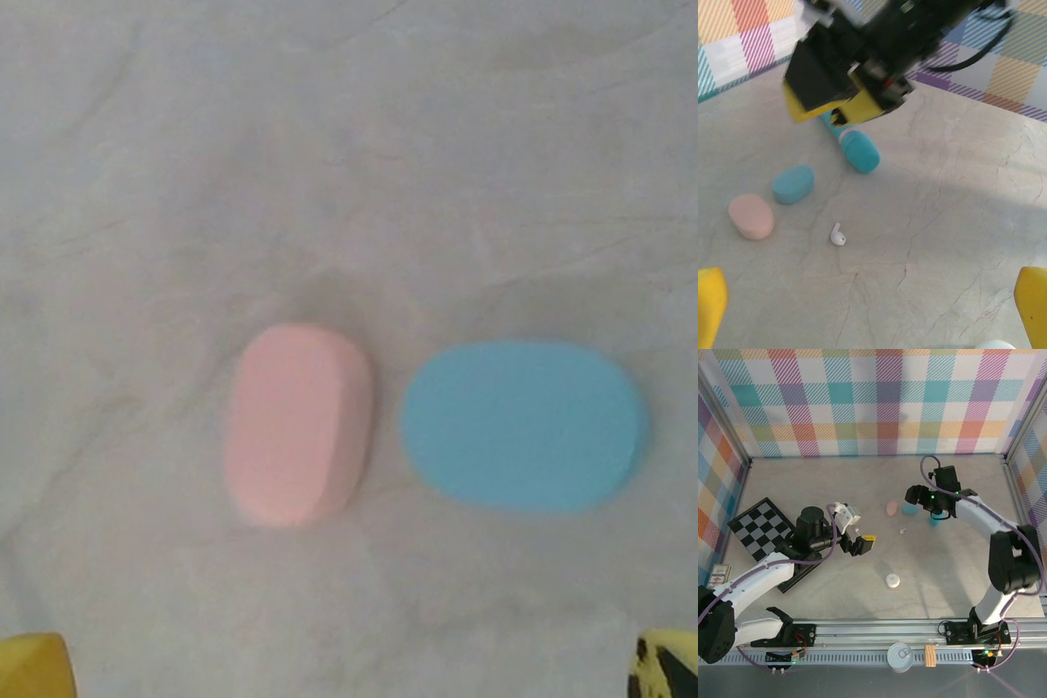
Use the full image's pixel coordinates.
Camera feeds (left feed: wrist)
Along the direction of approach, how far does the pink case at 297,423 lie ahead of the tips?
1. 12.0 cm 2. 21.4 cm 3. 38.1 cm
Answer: 1
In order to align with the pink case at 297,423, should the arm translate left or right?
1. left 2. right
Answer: 1
